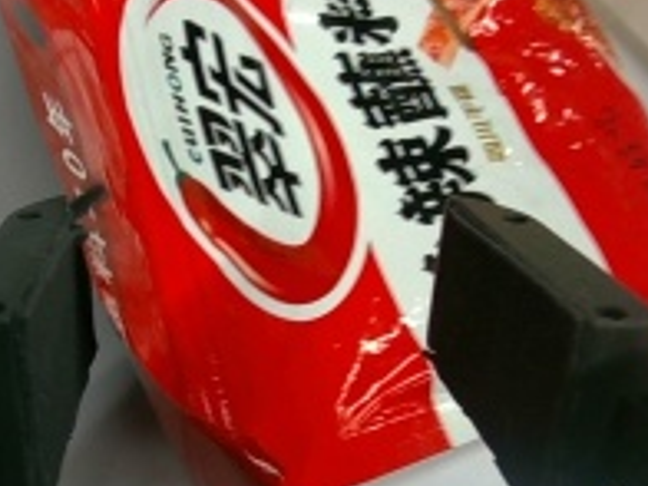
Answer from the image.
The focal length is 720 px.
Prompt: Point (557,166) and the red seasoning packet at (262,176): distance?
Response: 3 inches

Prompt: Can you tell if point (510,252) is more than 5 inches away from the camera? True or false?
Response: False

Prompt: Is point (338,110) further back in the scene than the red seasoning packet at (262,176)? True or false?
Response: True

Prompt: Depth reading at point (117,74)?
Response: 5 inches

